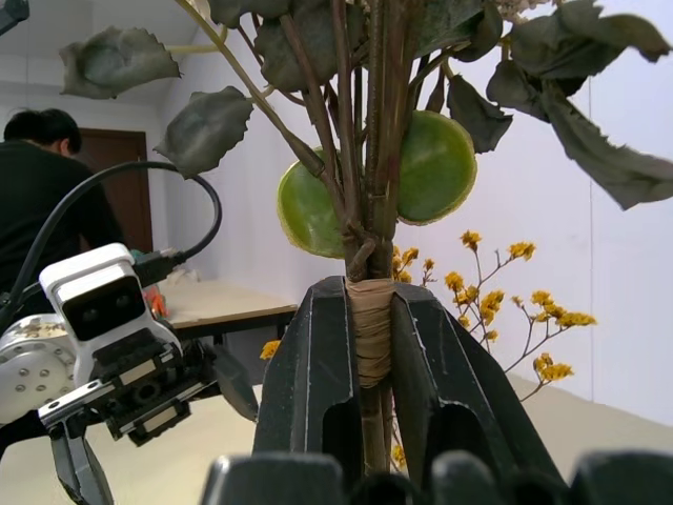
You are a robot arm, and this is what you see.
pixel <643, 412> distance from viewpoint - 574 millimeters
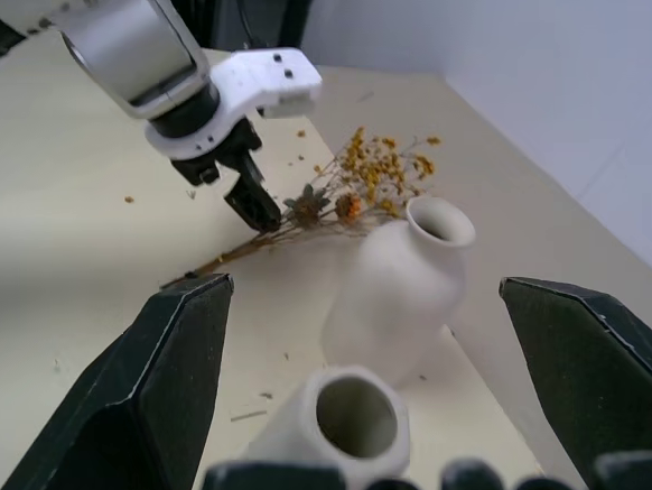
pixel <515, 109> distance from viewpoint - 767 millimeters
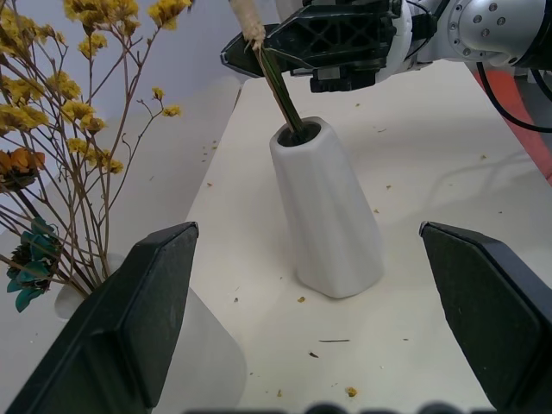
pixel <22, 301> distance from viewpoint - 167 millimeters
